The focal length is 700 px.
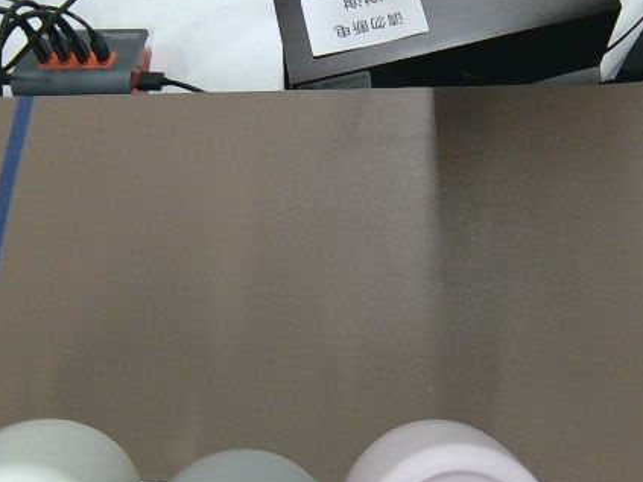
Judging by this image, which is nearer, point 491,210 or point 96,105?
point 491,210

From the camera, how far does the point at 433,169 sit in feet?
1.300

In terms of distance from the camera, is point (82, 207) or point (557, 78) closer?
point (82, 207)

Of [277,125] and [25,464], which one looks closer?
[25,464]

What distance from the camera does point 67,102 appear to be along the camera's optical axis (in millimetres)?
448

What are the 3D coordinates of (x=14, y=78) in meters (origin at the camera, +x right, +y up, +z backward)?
(-0.227, 0.121, -0.549)

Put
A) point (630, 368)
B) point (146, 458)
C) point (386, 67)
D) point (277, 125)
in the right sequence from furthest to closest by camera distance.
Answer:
1. point (386, 67)
2. point (277, 125)
3. point (146, 458)
4. point (630, 368)

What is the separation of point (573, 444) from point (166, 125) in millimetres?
291

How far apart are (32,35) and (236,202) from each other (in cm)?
22.5

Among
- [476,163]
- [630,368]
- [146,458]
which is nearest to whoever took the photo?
[630,368]

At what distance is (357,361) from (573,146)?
0.561 ft

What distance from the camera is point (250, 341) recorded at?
1.244 ft

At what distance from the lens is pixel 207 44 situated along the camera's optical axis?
0.575 m

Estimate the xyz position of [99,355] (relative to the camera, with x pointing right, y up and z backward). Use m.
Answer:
(-0.119, -0.062, -0.390)

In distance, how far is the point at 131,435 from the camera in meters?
0.372

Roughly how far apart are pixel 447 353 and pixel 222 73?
31.1cm

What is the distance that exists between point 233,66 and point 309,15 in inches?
3.91

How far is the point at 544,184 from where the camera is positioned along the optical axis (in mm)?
383

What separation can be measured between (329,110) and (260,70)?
0.159 metres

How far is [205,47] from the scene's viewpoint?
57.4 centimetres

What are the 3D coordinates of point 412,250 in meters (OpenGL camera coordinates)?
(0.050, -0.005, -0.382)

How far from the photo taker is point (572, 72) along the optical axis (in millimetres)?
507

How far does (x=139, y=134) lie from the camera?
433 mm
